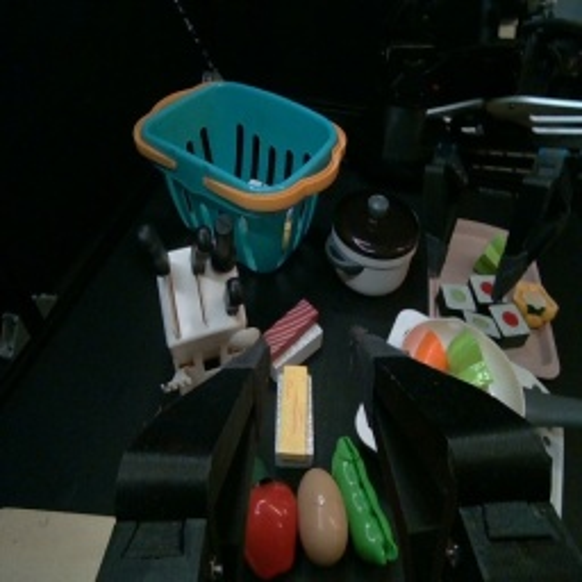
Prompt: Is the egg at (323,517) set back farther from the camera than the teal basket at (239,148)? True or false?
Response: False

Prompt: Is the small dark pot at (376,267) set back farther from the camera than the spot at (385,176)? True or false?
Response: False

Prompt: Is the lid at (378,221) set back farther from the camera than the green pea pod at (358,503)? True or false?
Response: True

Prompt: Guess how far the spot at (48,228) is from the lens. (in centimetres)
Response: 47.6 cm

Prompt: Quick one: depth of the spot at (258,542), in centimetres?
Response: 28.4 cm

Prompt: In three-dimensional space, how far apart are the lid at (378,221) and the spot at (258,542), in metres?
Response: 0.330 m

